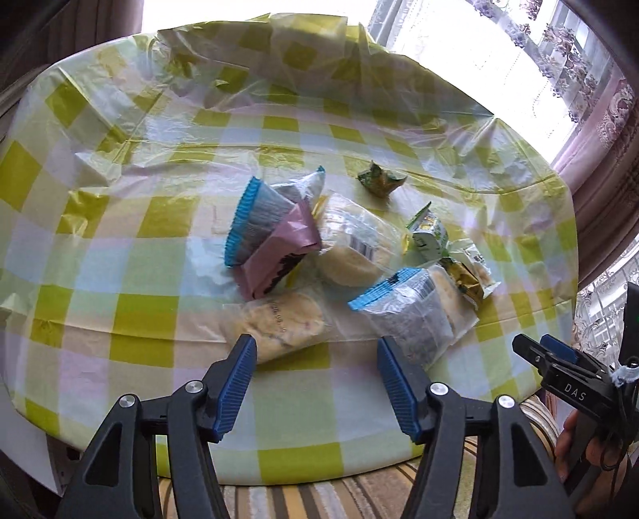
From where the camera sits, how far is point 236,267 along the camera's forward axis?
0.623ft

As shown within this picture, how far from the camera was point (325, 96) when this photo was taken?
409 millimetres

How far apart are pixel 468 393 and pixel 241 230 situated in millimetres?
244

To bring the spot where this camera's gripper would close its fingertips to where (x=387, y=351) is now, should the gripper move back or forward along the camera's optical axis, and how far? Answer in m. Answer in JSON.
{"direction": "back", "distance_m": 0.031}

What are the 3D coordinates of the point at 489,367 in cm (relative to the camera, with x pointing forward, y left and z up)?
(20.1, -18.5, -9.7)

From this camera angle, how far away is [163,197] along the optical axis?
208 mm

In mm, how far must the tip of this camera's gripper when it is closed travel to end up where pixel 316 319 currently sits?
40

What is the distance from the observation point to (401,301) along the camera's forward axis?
162 millimetres

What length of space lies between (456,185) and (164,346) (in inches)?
18.91

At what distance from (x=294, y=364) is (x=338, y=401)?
4.2 cm

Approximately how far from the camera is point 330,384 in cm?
16.3

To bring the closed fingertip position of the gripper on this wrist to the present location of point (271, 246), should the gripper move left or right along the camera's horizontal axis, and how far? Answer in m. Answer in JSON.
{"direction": "left", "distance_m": 0.028}

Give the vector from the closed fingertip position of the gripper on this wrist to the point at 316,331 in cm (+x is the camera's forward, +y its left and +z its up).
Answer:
(3.5, -0.1, -0.3)

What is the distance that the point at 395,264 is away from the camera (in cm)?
19.3

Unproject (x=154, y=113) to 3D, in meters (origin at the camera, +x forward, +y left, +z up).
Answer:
(0.248, 0.240, 0.242)

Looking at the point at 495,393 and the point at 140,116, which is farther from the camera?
the point at 140,116

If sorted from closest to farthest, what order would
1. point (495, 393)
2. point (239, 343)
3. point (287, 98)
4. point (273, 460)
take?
point (239, 343), point (273, 460), point (495, 393), point (287, 98)

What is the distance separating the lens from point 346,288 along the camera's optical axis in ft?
0.67

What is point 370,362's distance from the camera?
0.584ft

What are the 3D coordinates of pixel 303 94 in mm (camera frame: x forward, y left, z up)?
(394, 24, 363)

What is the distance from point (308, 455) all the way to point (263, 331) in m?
0.09

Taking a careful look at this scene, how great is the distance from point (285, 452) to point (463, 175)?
514mm

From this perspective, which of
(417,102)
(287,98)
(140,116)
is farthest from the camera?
(417,102)

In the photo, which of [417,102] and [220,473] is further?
[417,102]

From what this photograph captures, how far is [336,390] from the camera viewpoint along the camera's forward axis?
0.16m

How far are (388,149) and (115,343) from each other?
1.498ft

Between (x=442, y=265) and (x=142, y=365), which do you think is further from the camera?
(x=442, y=265)
